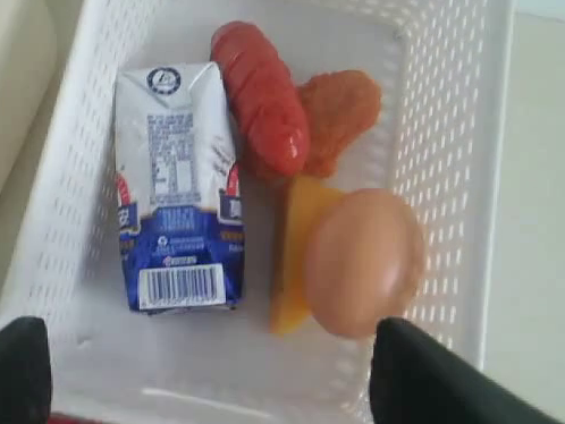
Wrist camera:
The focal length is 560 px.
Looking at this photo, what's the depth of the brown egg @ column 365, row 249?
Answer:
About 193 millimetres.
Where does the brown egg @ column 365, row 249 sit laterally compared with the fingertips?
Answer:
Right by 53 millimetres.
